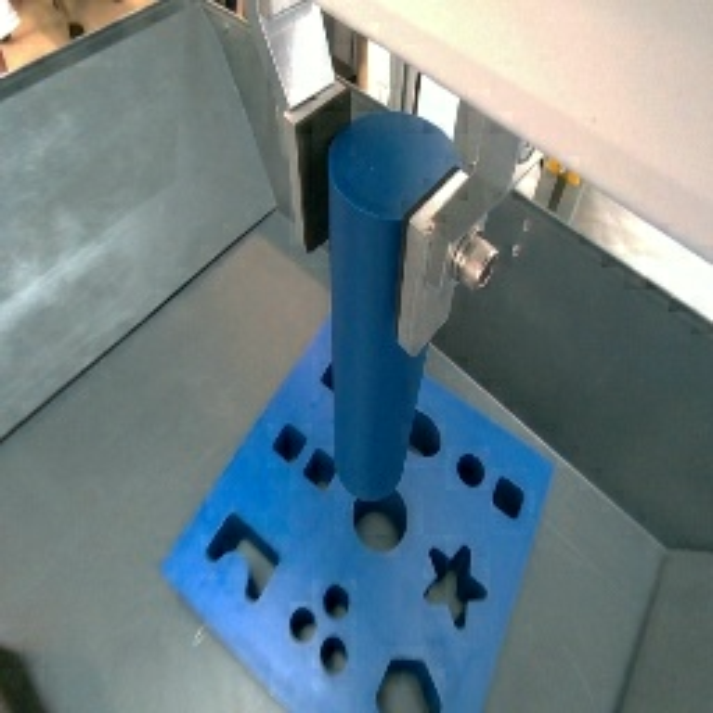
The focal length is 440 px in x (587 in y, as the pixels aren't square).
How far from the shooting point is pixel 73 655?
1.112 feet

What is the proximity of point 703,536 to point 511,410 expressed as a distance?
169 millimetres

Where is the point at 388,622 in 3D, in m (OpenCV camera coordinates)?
(0.028, 0.142, 0.307)

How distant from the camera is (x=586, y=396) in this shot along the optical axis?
384mm

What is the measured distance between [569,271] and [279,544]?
0.930 ft

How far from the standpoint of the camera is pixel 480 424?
38.0cm

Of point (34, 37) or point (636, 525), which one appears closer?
point (636, 525)

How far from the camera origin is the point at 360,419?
18.1 centimetres

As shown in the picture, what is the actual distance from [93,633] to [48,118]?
37.9 centimetres

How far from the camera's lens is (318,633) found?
303 mm

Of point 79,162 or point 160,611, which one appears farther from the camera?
point 79,162

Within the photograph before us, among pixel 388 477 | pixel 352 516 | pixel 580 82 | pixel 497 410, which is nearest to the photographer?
pixel 580 82

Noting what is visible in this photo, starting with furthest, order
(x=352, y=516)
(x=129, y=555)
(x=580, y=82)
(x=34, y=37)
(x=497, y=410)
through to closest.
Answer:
1. (x=34, y=37)
2. (x=497, y=410)
3. (x=129, y=555)
4. (x=352, y=516)
5. (x=580, y=82)

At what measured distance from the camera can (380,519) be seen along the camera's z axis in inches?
15.14

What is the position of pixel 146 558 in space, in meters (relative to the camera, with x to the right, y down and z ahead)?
(-0.175, 0.131, 0.373)

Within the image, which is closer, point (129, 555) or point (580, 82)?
point (580, 82)

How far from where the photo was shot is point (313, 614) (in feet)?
1.015

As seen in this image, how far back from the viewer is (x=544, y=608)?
0.360 metres

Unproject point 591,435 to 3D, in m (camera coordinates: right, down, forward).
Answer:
(0.221, 0.054, 0.393)

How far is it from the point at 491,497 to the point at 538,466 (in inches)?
1.91

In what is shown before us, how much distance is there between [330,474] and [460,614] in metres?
0.134

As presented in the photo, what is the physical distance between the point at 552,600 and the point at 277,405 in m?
0.265

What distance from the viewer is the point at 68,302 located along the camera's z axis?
448 mm
